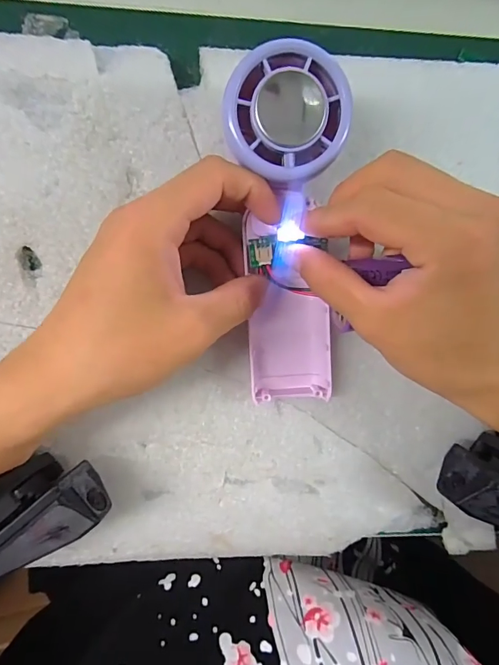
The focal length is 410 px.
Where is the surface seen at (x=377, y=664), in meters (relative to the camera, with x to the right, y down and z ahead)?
(0.058, 0.151, 0.188)

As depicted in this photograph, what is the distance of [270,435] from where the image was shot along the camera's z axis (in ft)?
0.770

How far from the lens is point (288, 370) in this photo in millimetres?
233

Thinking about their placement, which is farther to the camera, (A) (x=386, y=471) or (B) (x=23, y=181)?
(A) (x=386, y=471)

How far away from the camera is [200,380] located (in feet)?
0.761

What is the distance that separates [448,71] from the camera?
0.234m

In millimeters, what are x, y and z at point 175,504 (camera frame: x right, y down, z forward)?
(-41, 96, 230)

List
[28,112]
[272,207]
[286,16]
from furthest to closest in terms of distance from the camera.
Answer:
[286,16] > [28,112] > [272,207]

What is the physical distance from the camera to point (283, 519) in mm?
234

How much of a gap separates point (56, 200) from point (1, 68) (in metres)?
0.071

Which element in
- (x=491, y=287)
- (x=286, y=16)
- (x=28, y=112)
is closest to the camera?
(x=491, y=287)

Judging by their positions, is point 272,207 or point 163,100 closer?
point 272,207

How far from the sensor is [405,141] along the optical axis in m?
0.236

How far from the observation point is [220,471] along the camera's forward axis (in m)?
0.232

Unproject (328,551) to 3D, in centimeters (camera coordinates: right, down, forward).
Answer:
(4.5, 12.7, 23.9)

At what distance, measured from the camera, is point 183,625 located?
21.6 centimetres

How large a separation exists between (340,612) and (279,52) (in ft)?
0.861

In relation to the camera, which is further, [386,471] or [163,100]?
[386,471]

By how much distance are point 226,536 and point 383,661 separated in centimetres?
9.3

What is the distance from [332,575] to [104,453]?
0.146m

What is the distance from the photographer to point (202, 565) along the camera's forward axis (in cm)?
24.3

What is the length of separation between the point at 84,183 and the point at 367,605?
265mm

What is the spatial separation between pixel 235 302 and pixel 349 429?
4.29 inches
